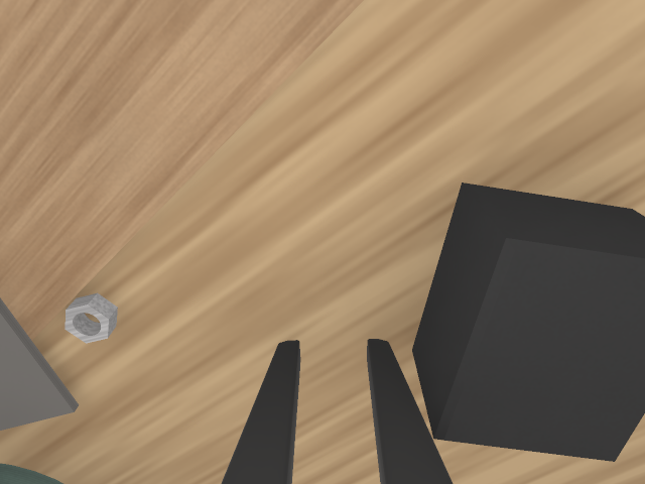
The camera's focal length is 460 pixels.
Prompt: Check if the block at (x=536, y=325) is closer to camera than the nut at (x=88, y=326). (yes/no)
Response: Yes

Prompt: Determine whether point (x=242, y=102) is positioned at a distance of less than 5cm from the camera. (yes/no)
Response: No

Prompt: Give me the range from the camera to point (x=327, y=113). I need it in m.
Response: About 0.089m

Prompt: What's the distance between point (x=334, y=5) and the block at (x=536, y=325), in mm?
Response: About 63mm

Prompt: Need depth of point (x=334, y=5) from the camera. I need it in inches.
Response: About 3.1in

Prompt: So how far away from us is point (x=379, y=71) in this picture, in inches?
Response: About 3.4in

